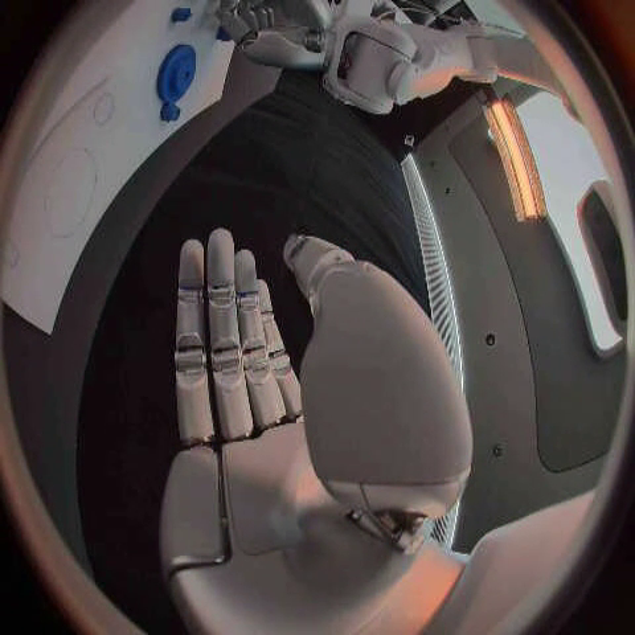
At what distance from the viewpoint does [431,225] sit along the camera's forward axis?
1.386 m
